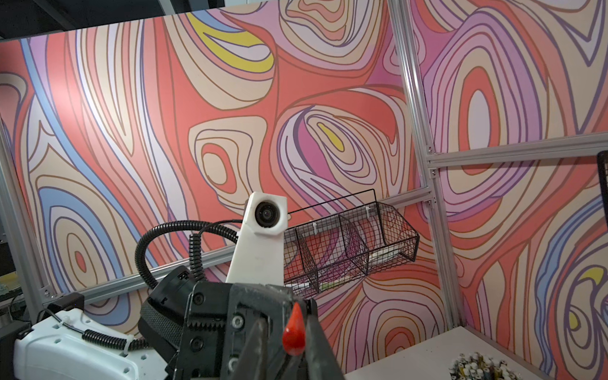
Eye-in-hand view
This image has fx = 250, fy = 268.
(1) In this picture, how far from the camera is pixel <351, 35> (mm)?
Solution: approximately 673 millimeters
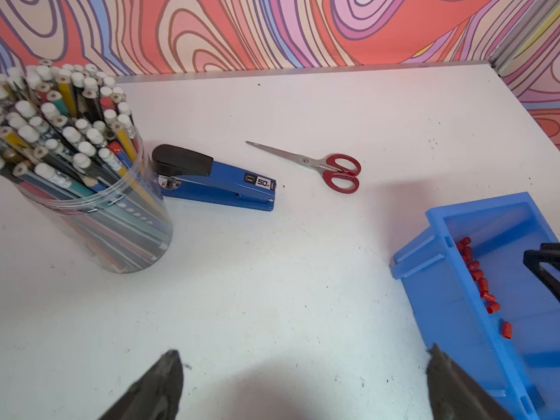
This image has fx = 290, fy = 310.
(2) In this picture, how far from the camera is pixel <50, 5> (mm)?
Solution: approximately 377 millimeters
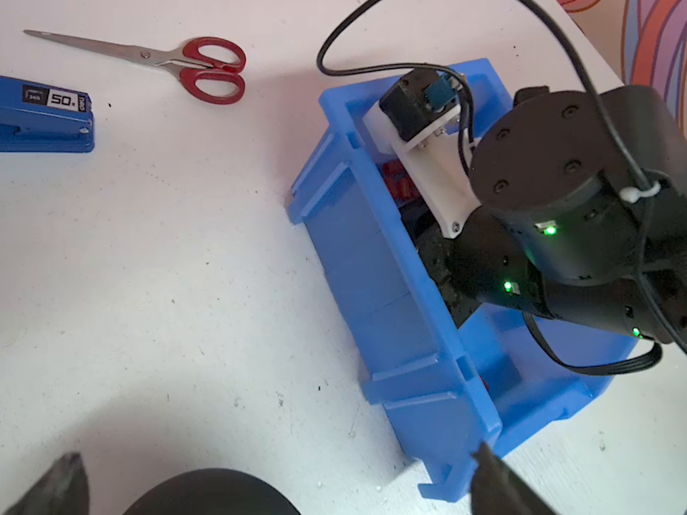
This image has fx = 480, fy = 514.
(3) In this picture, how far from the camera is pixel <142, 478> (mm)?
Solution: approximately 285 millimeters
